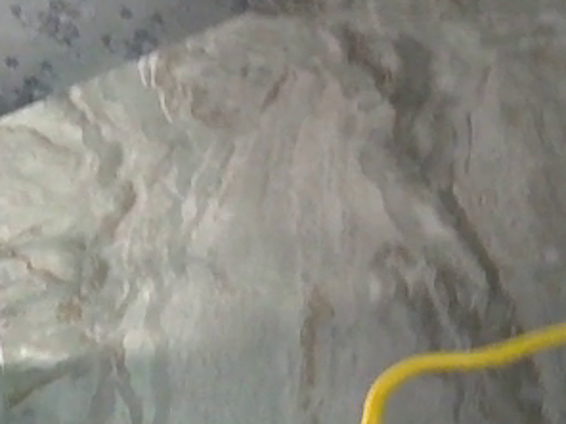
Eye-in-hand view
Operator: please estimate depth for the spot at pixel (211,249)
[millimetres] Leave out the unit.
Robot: 542
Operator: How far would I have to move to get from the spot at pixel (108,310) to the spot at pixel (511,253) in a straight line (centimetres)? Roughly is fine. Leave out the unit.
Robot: 28
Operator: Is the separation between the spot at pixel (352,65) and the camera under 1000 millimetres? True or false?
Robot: true
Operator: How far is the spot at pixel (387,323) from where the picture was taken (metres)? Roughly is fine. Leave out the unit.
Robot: 0.47
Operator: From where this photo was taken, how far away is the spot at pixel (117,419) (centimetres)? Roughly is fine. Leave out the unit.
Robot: 48
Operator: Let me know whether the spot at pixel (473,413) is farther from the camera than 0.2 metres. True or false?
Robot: true
